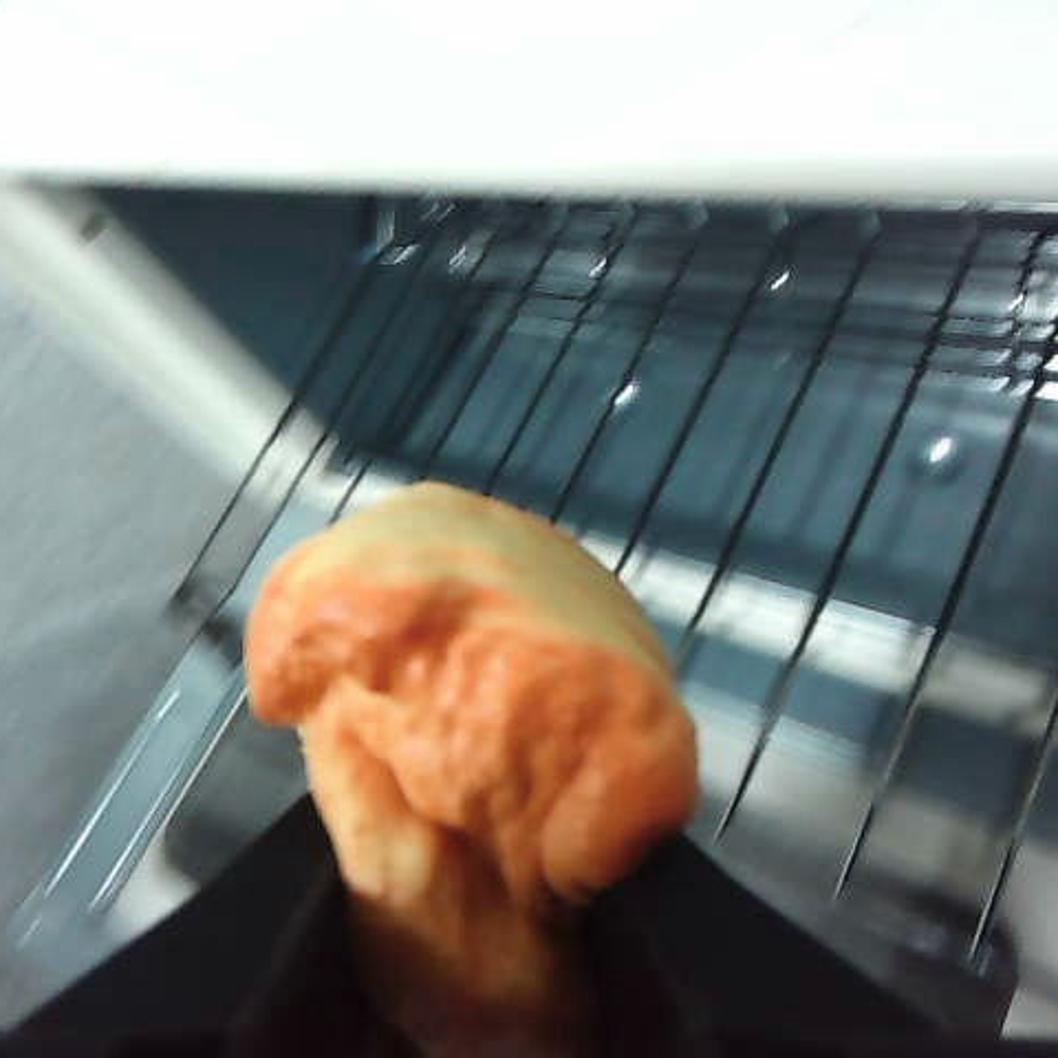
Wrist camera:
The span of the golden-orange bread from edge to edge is 3.2 centimetres.
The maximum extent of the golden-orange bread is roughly 4.9 centimetres.
